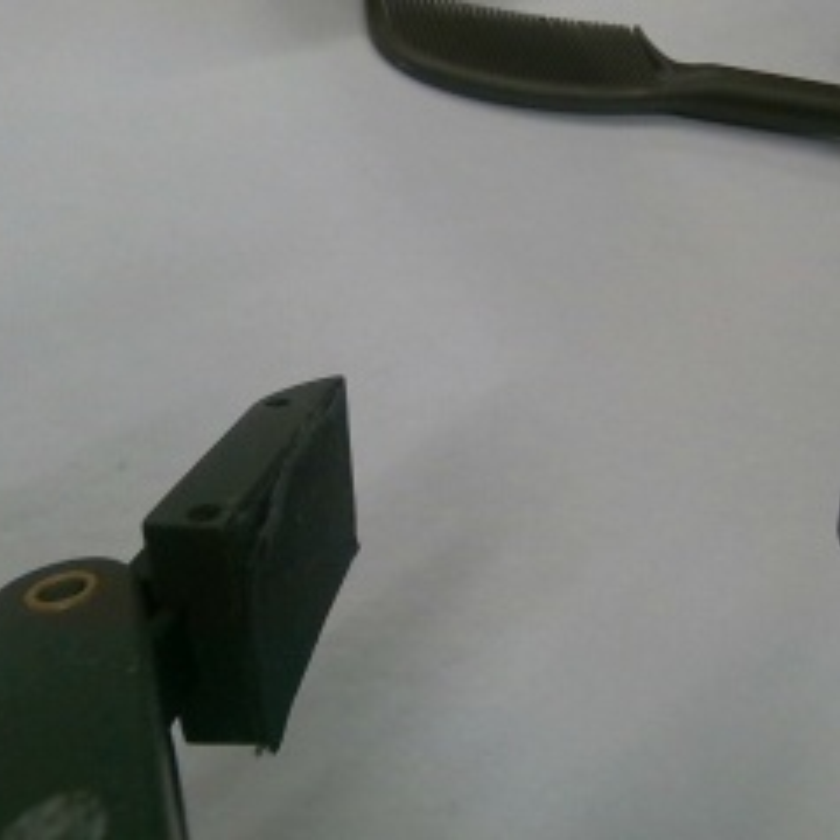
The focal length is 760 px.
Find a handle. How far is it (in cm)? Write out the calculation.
Pixel: (726, 96)
Endpoints: (782, 132), (791, 77)
Size in pixels = sqrt((791 - 782)^2 + (132 - 77)^2) = 56 px
Real size: about 2.0 cm
Depth = focal length * real size / size in pixels = 760 * 2.0 / 56 = 27.1 cm
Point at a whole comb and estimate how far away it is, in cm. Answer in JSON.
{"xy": [502, 57], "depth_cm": 25.0}
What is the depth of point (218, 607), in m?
0.07
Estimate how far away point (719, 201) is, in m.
0.26
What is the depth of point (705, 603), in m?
0.17
